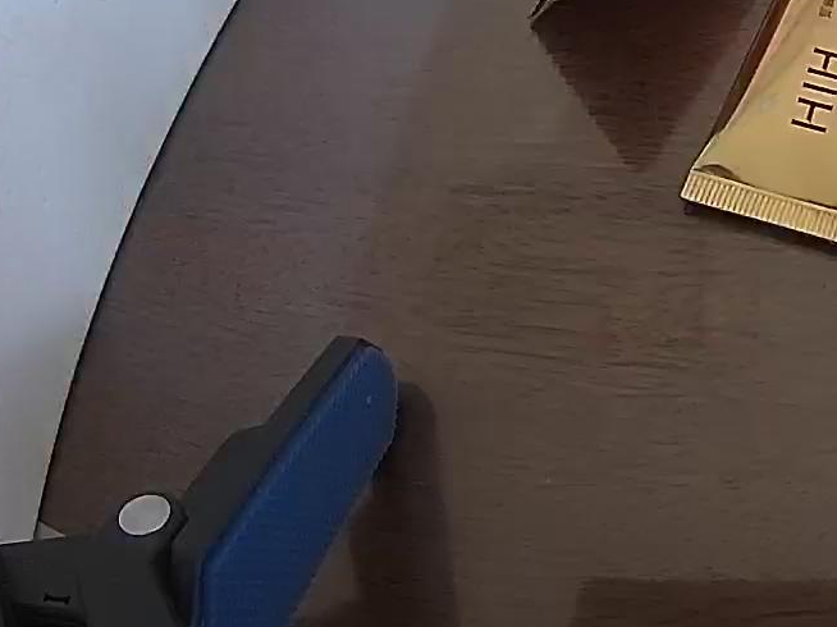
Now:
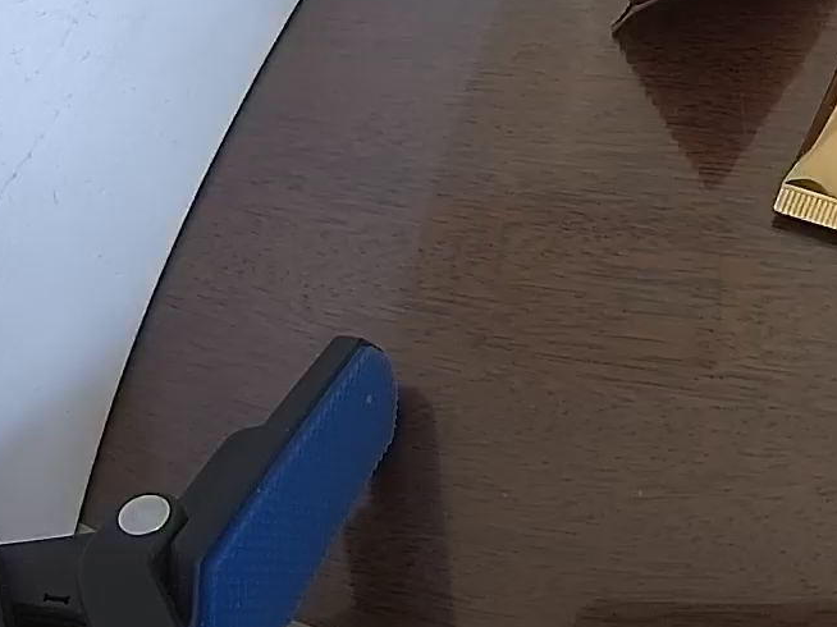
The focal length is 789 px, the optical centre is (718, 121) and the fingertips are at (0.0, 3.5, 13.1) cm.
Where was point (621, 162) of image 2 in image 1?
[537, 153]
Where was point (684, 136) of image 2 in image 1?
[604, 125]
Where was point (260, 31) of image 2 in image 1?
[194, 37]
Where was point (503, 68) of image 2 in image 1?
[426, 63]
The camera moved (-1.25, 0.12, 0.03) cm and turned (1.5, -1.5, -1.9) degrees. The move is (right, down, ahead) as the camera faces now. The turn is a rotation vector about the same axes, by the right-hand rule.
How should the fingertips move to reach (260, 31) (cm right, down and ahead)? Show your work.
Same point in image 1: (194, 37)
Lens distortion: too large to triangulate
Estimated depth ≈ 15.6 cm
Right of the camera ≈ -10.3 cm
Down from the camera ≈ -2.0 cm
From the fingertips = (right, down, depth) − fingertips = (-10.3, -2.0, 15.6) − (0.0, 3.5, 13.1) = (-10.3, -5.5, 2.5) cm
Is that point where the fingertips would close? no
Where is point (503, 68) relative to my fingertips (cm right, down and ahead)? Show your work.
Same point in image 1: (426, 63)
Lens distortion: too large to triangulate
Estimated depth ≈ 15.8 cm
Right of the camera = (x − centre x) × depth ÷ focal length = (503 − 718) × 15.8 ÷ 789 = -4.3 cm
Down from the camera = (y − centre y) × depth ÷ focal length = (68 − 121) × 15.8 ÷ 789 = -1.1 cm
From the fingertips = (right, down, depth) − fingertips = (-4.3, -1.1, 15.8) − (0.0, 3.5, 13.1) = (-4.3, -4.6, 2.7) cm
Is that point where the fingertips would close? no
